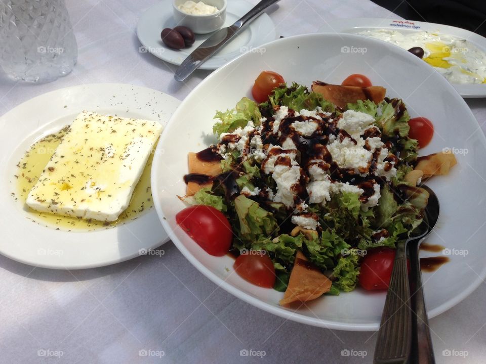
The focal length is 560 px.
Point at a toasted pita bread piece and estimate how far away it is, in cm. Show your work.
Position in the image: (349, 93)
Edges: (312, 90), (384, 95)
Size in pixels = √((384 − 312)² + (95 − 90)²) = 72 px
Physical size ≈ 5.8 cm
Distance = focal length × physical size / size in pixels = 560 × 5.8 / 72 = 45.1 cm
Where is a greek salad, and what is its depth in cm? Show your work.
Position in the image: (312, 184)
Edges: (178, 223), (451, 154)
Size in pixels = √((451 − 178)² + (223 − 154)²) = 282 px
Physical size ≈ 19.5 cm
Distance = focal length × physical size / size in pixels = 560 × 19.5 / 282 = 38.7 cm
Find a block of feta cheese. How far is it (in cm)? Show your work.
Position in the image: (95, 167)
Edges: (40, 211), (155, 121)
Size in pixels = √((155 − 40)² + (211 − 121)²) = 146 px
Physical size ≈ 11.9 cm
Distance = focal length × physical size / size in pixels = 560 × 11.9 / 146 = 45.6 cm
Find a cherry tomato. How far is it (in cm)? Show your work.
Position in the image: (206, 228)
Edges: (184, 209), (229, 246)
Size in pixels = √((229 − 184)² + (246 − 209)²) = 58 px
Physical size ≈ 3.8 cm
Distance = focal length × physical size / size in pixels = 560 × 3.8 / 58 = 36.7 cm
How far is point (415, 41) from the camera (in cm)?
57.4
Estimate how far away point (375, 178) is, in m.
0.39
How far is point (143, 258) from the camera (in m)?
0.41
